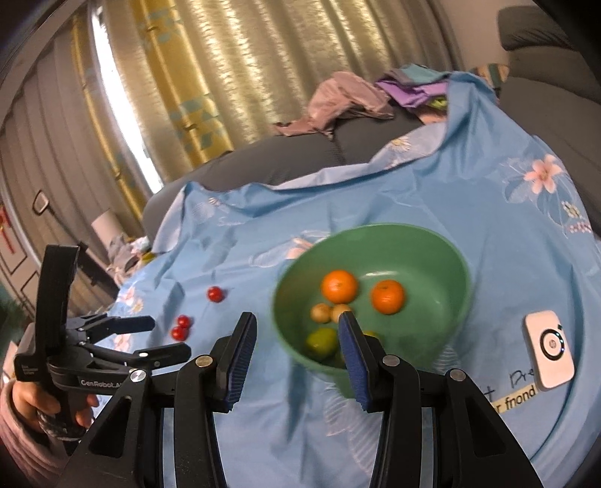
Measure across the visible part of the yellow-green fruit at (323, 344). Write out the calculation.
Physical span ≈ 3.4 cm
Edges: (316, 329), (330, 357)
Apparent span = √((330 - 316)² + (357 - 329)²) = 31 px
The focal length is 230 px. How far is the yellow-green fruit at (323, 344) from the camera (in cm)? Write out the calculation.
Depth = focal length × physical span / apparent span = 230 × 3.4 / 31 = 25.2 cm
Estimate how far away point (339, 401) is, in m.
0.193
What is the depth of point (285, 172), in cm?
63.9
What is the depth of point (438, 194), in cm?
43.7
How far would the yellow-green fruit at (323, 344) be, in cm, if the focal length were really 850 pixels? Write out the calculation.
Depth = focal length × physical span / apparent span = 850 × 3.4 / 31 = 93.2 cm
